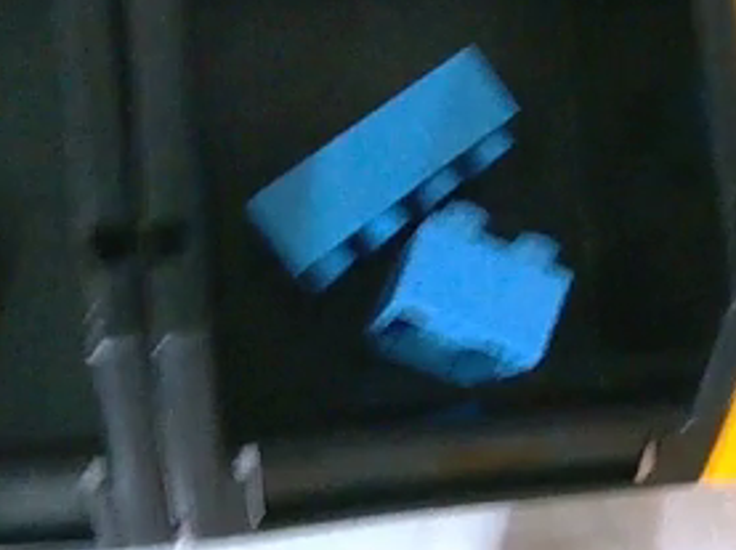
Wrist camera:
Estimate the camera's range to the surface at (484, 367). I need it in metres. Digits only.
0.245
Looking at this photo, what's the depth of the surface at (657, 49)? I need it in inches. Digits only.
9.1
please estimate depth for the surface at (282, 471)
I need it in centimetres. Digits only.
21.9
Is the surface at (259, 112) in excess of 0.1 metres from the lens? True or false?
true
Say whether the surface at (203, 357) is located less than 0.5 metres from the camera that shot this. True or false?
true
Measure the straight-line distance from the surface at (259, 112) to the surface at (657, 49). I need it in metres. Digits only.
0.101
